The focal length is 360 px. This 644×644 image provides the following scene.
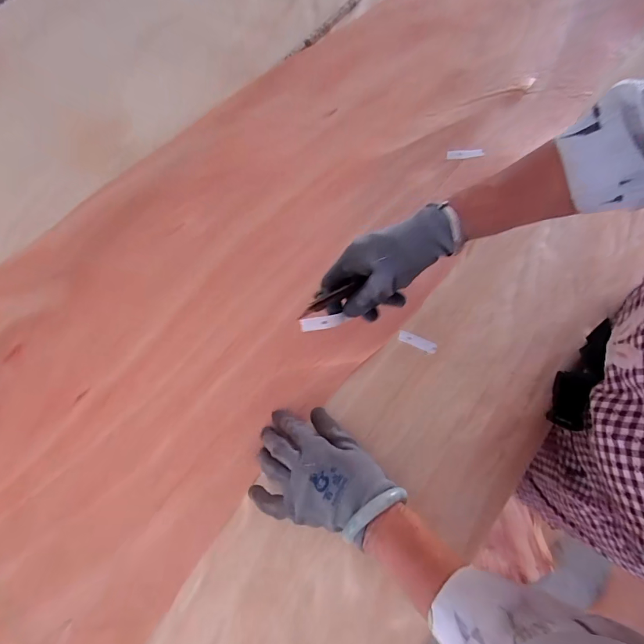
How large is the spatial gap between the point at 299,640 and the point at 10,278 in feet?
1.877

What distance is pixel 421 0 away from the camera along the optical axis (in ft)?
2.020

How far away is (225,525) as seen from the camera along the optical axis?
1.338ft

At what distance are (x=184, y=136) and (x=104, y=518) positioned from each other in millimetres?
527

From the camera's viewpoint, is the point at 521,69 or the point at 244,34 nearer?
the point at 521,69

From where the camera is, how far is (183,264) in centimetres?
50.4

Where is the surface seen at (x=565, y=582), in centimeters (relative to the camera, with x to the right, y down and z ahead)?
(67.6, 72.5, 101.0)

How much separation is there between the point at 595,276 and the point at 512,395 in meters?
0.185

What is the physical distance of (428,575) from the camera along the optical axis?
0.979 ft

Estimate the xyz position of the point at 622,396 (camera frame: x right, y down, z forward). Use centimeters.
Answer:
(23.4, 5.8, 28.3)

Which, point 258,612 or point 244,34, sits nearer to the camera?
point 258,612

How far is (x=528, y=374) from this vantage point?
1.405ft

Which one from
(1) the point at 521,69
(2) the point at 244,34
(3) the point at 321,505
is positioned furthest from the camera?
(2) the point at 244,34

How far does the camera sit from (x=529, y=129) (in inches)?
21.40

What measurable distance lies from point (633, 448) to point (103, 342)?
1.830 feet

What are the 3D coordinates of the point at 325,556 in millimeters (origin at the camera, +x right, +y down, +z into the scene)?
(4, 252, 390)

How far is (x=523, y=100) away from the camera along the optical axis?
549 millimetres

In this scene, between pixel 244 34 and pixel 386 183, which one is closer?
pixel 386 183

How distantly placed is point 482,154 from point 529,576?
1130mm

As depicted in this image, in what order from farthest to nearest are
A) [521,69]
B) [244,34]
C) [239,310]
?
1. [244,34]
2. [521,69]
3. [239,310]

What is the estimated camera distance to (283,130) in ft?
1.792

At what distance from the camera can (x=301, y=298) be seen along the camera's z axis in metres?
0.486

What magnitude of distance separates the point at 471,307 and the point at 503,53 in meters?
0.446
